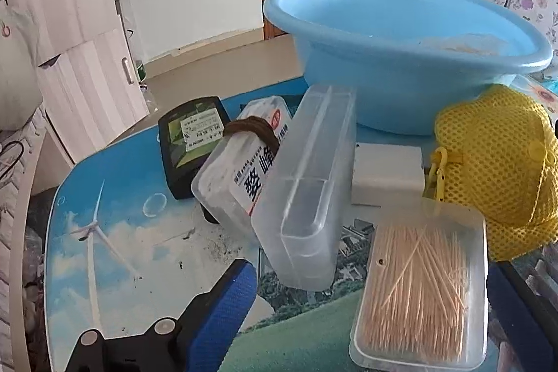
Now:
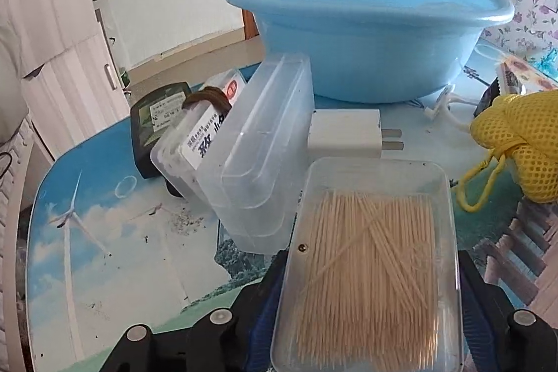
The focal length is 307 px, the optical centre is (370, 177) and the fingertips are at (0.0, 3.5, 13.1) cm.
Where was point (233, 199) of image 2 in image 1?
[291, 247]
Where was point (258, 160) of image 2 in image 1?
[319, 212]
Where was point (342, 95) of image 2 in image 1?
[378, 124]
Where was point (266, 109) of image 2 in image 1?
[319, 153]
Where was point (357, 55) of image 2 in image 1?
[397, 89]
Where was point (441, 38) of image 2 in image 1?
[484, 80]
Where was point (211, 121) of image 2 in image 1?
[256, 154]
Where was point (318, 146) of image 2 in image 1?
[363, 184]
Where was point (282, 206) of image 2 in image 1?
[333, 249]
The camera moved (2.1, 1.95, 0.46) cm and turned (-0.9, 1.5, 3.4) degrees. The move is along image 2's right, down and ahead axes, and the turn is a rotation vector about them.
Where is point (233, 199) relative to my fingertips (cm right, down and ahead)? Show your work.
Match in image 1: (291, 247)
Lens distortion: too large to triangulate
Estimated depth ≈ 11.3 cm
Right of the camera ≈ -5.4 cm
Down from the camera ≈ 0.9 cm
From the fingertips = (right, down, depth) − fingertips = (-5.4, 0.9, 11.3) − (0.0, 3.5, 13.1) = (-5.4, -2.6, -1.8) cm
Between the fingers? no
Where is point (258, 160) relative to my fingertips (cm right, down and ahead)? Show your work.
Match in image 1: (319, 212)
Lens distortion: too large to triangulate
Estimated depth ≈ 11.4 cm
Right of the camera ≈ -4.4 cm
Down from the camera ≈ -0.7 cm
From the fingertips = (right, down, depth) − fingertips = (-4.4, -0.7, 11.4) − (0.0, 3.5, 13.1) = (-4.4, -4.2, -1.7) cm
Between the fingers? no
